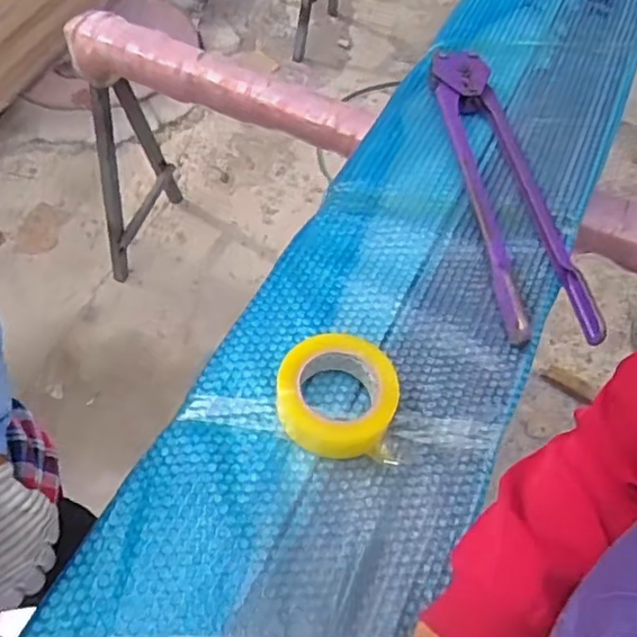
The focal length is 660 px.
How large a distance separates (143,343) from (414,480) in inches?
43.80

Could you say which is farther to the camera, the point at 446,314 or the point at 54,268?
the point at 54,268

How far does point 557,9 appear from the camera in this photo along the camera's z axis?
4.048ft

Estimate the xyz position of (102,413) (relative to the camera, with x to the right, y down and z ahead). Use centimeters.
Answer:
(-47.5, 21.0, 144.7)

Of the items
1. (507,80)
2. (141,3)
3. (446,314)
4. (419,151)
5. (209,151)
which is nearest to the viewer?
(446,314)

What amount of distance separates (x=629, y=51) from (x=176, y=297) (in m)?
1.148

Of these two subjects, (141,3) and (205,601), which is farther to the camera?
(141,3)

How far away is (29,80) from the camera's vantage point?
75.16 inches

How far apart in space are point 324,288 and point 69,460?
3.076 ft

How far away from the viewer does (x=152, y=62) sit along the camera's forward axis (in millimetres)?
1249

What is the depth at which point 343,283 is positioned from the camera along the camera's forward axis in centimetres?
77.3

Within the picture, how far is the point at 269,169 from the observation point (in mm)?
2000

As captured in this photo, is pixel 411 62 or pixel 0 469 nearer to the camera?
pixel 0 469

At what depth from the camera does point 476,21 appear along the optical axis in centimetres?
117.7

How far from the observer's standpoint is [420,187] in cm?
88.8

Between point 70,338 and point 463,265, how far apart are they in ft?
3.445

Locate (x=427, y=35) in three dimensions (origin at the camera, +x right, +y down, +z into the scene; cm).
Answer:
(42.9, -111.8, 259.1)

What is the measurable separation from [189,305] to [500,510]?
1368mm

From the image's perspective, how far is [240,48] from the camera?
2.246 m

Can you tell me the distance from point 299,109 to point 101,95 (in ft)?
1.408

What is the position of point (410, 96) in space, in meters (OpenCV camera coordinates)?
(0.137, -0.332, 0.980)

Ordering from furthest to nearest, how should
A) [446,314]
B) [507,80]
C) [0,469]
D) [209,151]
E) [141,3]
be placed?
[141,3] → [209,151] → [507,80] → [446,314] → [0,469]

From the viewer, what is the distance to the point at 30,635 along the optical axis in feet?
1.780
